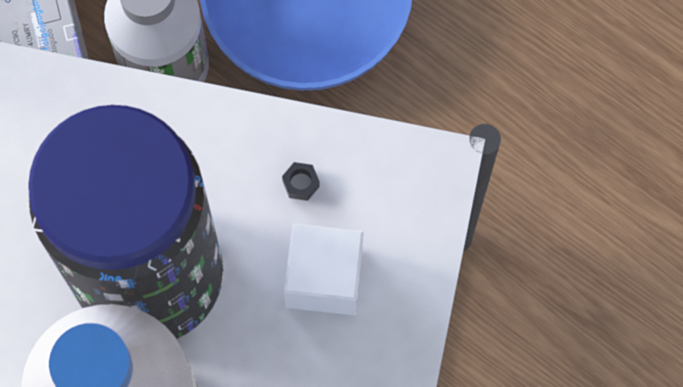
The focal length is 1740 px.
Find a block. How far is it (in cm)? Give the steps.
Position in the image: (323, 269)
Endpoints: (287, 265), (359, 273)
Apparent span = √((359 - 287)² + (273 - 265)²) = 72 px
Actual span ≈ 3.3 cm
Depth = focal length × actual span / apparent span = 1740 × 3.3 / 72 = 79.8 cm
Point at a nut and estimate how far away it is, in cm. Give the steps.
Position in the image: (300, 170)
Endpoints: (281, 178), (319, 184)
Apparent span = √((319 - 281)² + (184 - 178)²) = 38 px
Actual span ≈ 1.8 cm
Depth = focal length × actual span / apparent span = 1740 × 1.8 / 38 = 82.4 cm
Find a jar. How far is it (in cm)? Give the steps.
Position in the image: (127, 215)
Endpoints: (42, 245), (209, 204)
Apparent span = √((209 - 42)² + (245 - 204)²) = 172 px
Actual span ≈ 6.9 cm
Depth = focal length × actual span / apparent span = 1740 × 6.9 / 172 = 69.8 cm
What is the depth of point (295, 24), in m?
1.067
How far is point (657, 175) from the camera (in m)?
1.045
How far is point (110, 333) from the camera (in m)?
0.652
